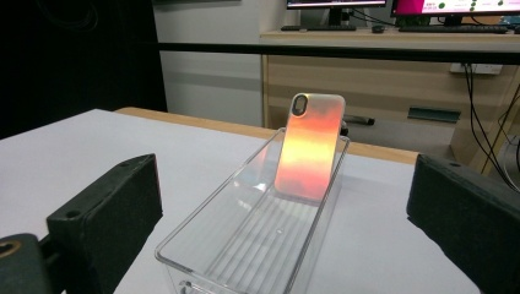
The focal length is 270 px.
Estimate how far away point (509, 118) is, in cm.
116.6
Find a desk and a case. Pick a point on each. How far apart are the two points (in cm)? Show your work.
Desk: pixel (394, 67), depth ~ 128.8 cm
Case: pixel (309, 147), depth ~ 35.6 cm
Offset in the image plane ~ 70.4 cm
Depth offset = 128.8 - 35.6 = 93.2 cm
Straight-line distance = sqrt(offset in the image plane**2 + depth offset**2) = sqrt(70.4**2 + 93.2**2) = 116.8 cm
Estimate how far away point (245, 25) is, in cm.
148.6
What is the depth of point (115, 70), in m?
1.58
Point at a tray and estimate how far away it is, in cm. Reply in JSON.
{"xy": [185, 245], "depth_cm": 21.7}
